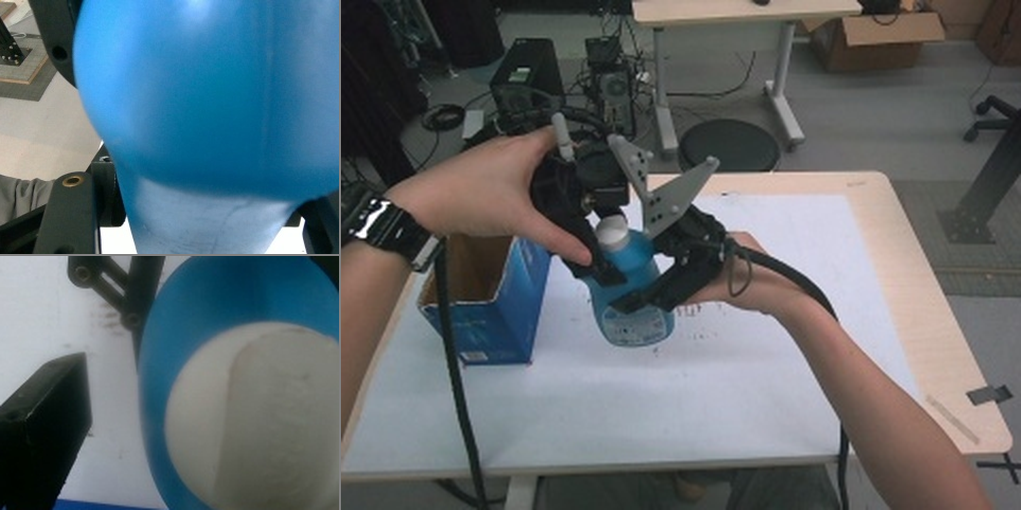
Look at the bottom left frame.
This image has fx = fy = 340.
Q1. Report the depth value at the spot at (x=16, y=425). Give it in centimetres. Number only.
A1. 8.6

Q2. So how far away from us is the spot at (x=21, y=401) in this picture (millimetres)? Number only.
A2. 94

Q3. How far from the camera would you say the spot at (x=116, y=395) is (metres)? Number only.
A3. 0.378

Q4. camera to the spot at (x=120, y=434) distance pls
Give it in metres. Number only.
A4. 0.381

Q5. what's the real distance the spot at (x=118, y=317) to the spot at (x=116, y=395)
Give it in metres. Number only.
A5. 0.088

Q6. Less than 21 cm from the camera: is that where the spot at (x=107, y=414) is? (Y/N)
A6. N

